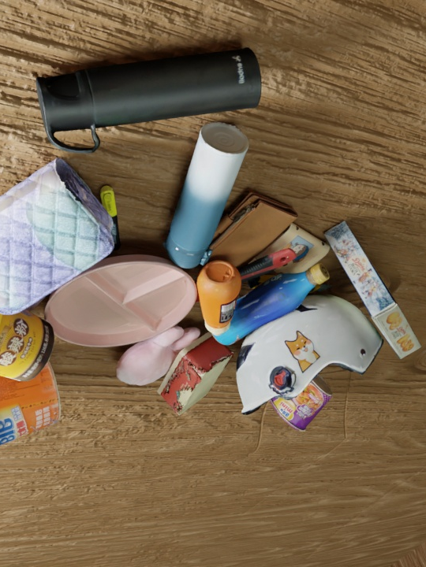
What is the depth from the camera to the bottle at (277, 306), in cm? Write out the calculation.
Opposite edges: (213, 337), (328, 273)
Physical span parallel to the image plane ≈ 21.6 cm
Span in the image = √((328 - 213)² + (337 - 273)²) = 132 px
Focal length ≈ 720 px
Distance = focal length · physical span / span in the image = 720 · 21.6 / 132 = 117.8 cm
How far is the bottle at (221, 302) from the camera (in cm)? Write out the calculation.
Opposite edges: (228, 262), (207, 330)
Physical span parallel to the image plane ≈ 11.0 cm
Span in the image = √((228 - 207)² + (330 - 262)²) = 71 px
Distance = focal length · physical span / span in the image = 720 · 11.0 / 71 = 111.5 cm
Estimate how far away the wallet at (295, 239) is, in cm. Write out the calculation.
Opposite edges: (275, 271), (314, 236)
Physical span parallel to the image plane ≈ 8.5 cm
Span in the image = √((314 - 275)² + (271 - 236)²) = 52 px
Distance = focal length · physical span / span in the image = 720 · 8.5 / 52 = 117.7 cm
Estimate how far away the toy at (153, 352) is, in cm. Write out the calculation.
Opposite edges: (116, 370), (200, 333)
Physical span parallel to the image plane ≈ 15.7 cm
Span in the image = √((200 - 116)² + (370 - 333)²) = 92 px
Distance = focal length · physical span / span in the image = 720 · 15.7 / 92 = 122.9 cm
